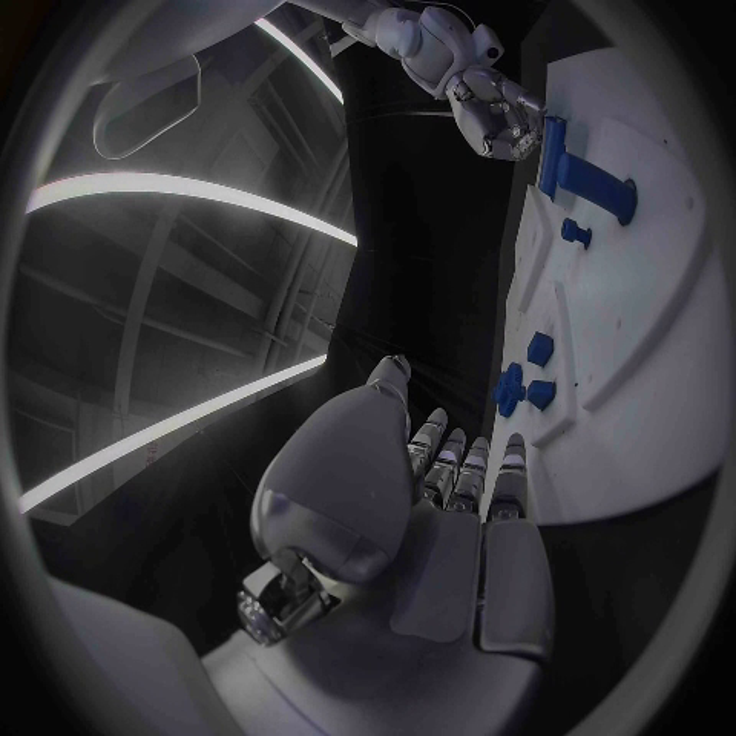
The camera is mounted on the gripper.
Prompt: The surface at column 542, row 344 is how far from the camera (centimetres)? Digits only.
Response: 11.8

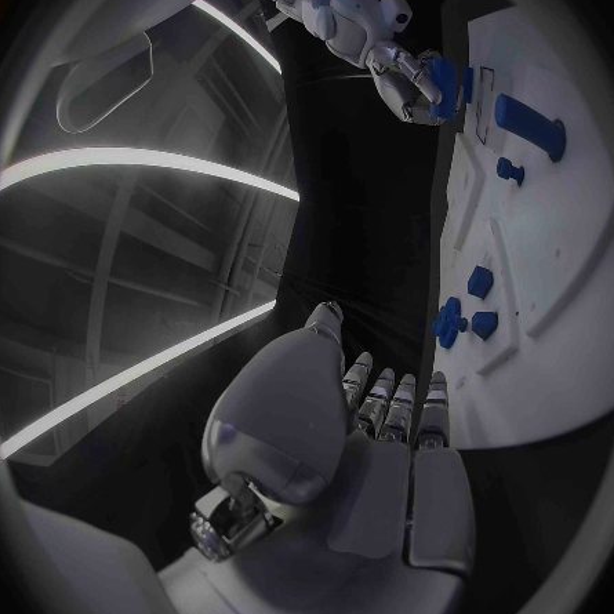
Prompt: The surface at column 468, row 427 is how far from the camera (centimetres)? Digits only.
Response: 9.9

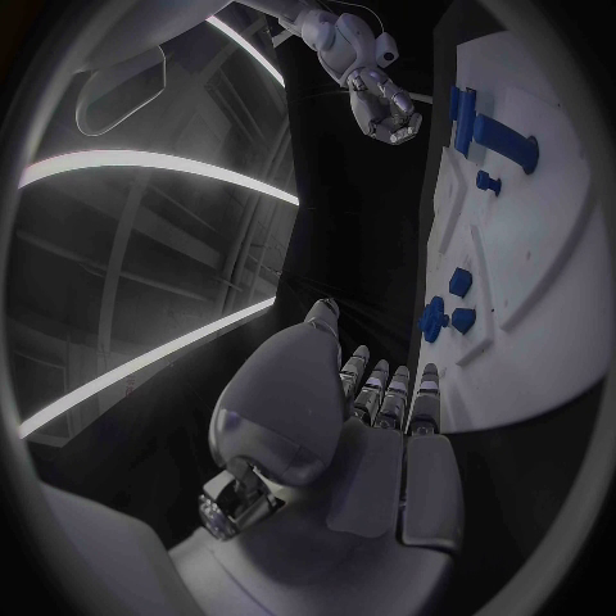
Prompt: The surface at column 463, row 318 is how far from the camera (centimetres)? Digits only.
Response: 10.1

